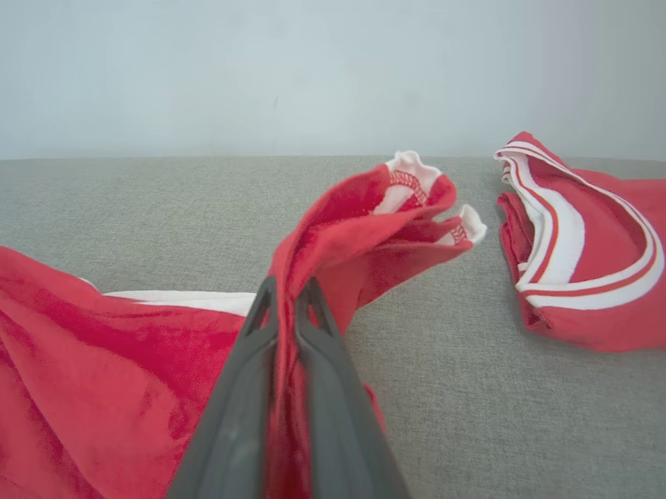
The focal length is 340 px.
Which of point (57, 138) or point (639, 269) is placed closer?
point (639, 269)

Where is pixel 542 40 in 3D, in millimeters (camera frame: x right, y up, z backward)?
(229, 230, -404)

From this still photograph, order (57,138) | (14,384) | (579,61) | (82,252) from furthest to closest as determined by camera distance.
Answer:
(57,138), (579,61), (82,252), (14,384)

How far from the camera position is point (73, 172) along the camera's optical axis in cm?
37.0

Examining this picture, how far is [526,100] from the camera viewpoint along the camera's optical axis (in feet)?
1.47

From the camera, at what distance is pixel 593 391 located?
6.98 inches

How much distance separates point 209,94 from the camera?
19.20 inches

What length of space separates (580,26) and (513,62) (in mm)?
68

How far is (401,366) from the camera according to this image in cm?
18.8

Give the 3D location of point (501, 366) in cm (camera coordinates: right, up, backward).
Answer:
(9.1, -6.3, -18.7)

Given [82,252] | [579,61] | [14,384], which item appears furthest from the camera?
[579,61]

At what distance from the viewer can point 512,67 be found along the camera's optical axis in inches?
16.76

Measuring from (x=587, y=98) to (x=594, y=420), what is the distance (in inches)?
16.35

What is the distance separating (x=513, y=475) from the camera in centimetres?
15.2

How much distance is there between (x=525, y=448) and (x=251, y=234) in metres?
0.22

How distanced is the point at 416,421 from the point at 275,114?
0.45 m

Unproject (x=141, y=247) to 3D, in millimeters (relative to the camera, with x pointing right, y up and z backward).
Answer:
(-155, 3, -263)

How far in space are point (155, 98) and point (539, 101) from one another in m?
0.52

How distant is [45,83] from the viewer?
0.50m

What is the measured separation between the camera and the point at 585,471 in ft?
0.50

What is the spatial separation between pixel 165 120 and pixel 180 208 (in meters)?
0.30

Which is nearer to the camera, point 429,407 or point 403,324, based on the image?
point 429,407

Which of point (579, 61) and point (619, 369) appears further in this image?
point (579, 61)
